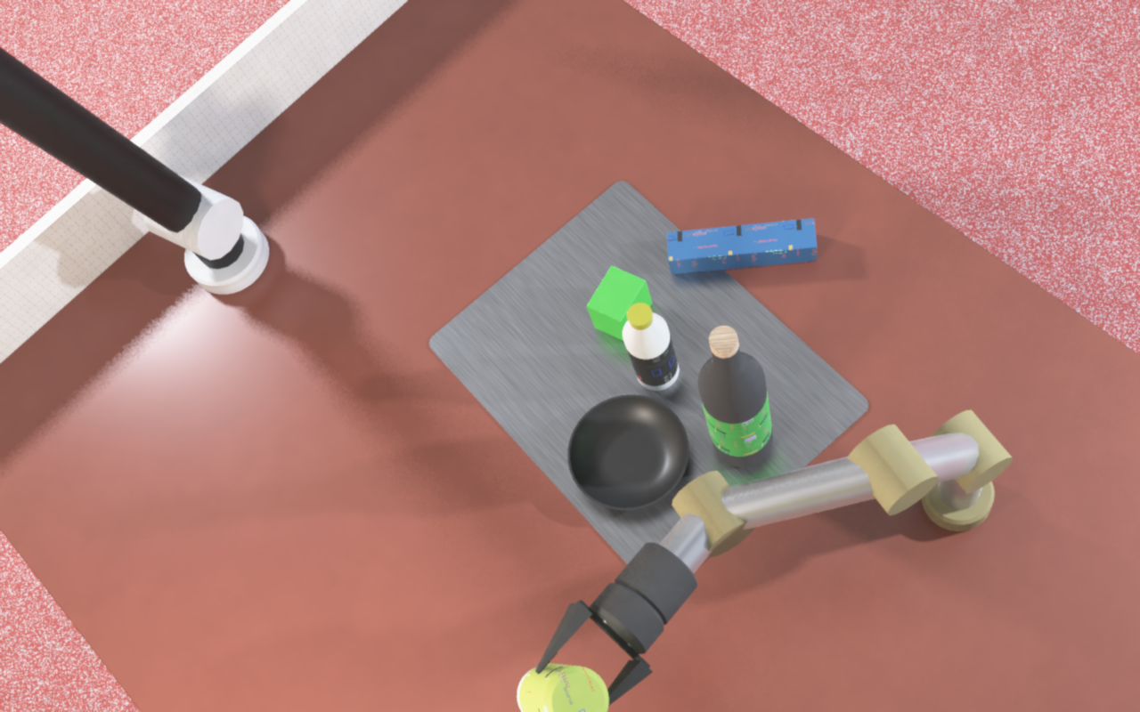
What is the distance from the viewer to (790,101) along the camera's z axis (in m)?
2.74

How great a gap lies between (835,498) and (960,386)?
1.308 feet

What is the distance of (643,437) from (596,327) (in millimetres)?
172

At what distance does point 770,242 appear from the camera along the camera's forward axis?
5.546 ft

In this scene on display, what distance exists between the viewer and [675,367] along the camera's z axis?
1.65 m

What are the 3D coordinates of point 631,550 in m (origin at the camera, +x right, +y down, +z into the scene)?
(0.076, 0.240, 1.596)

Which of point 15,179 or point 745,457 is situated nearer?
point 745,457

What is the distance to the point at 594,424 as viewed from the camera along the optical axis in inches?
65.19

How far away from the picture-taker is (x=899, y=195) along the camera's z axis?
173.0cm

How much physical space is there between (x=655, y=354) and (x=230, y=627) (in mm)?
646

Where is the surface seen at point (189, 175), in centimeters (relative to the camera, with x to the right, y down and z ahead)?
(-56.7, -26.9, 192.9)

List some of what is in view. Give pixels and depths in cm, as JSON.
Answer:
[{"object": "block", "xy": [616, 301], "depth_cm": 166.6}, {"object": "bowl", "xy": [628, 452], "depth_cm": 164.5}]

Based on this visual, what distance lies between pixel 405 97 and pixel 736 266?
1.934 feet

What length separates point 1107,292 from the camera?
2439 millimetres

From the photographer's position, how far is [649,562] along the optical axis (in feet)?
4.28

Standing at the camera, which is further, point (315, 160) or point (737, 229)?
point (315, 160)

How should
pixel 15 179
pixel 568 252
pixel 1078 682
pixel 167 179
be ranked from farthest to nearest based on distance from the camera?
pixel 15 179, pixel 568 252, pixel 167 179, pixel 1078 682

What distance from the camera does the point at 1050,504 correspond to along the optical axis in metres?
1.53
